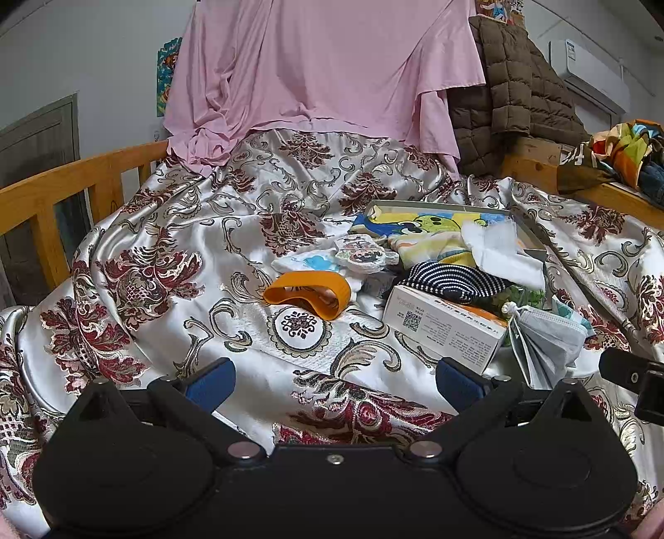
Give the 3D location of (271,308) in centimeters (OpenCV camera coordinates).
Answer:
(-7.3, 2.5, 34.9)

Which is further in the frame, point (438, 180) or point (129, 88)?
point (129, 88)

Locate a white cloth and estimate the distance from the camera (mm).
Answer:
(498, 248), 357 mm

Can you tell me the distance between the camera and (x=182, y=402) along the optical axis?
0.077m

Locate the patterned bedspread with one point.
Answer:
(165, 231)

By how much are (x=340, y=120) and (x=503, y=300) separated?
0.868 m

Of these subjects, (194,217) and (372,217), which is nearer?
(194,217)

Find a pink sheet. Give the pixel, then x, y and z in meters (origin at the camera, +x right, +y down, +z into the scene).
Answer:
[324, 70], at (-0.047, -0.865, 1.024)

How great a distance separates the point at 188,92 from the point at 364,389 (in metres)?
1.315

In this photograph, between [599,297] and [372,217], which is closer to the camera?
[599,297]

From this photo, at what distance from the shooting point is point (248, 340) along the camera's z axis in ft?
0.960

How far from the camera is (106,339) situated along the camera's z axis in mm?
216

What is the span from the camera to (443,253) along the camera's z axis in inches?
14.99

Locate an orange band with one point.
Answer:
(309, 290)

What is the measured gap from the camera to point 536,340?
27.3 centimetres

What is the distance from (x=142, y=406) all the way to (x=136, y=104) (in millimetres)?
1527

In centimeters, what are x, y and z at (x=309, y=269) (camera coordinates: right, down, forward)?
(-3.4, -2.2, 39.6)

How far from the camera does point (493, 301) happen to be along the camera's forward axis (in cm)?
33.5

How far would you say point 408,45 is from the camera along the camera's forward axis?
1.021 metres

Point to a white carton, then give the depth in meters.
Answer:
(444, 327), 0.301 meters

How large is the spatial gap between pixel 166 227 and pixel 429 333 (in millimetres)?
366

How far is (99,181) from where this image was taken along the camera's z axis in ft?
1.502

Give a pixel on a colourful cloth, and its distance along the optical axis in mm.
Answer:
(433, 246), 377 mm
